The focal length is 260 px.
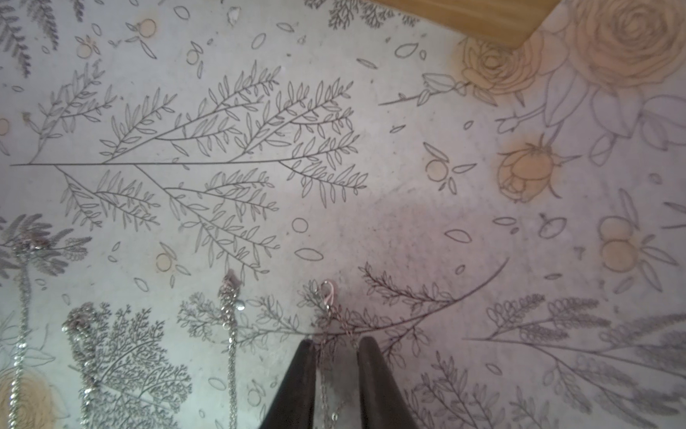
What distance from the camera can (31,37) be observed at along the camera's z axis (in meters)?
0.105

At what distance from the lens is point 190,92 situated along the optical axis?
0.104 meters

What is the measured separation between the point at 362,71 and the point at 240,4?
0.056 metres

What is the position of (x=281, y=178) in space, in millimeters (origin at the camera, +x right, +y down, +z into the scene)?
(-25, -14, 104)

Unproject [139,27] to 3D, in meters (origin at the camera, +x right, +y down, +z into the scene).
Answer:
(-0.085, -0.073, 0.104)

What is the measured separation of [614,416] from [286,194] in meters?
0.147

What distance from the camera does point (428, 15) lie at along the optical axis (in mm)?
98

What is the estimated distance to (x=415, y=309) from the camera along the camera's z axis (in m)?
0.104

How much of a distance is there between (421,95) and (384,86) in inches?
0.58

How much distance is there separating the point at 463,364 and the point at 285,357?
0.230 ft

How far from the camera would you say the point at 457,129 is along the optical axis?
0.102 metres

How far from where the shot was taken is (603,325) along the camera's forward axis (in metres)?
0.103

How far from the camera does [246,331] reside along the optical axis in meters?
0.106

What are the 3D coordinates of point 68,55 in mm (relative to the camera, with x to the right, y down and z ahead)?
(-117, -63, 105)

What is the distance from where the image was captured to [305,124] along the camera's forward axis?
103 millimetres

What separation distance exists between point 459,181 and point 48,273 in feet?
0.573

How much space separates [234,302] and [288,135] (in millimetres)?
67

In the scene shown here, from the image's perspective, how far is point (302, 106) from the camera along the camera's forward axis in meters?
0.103
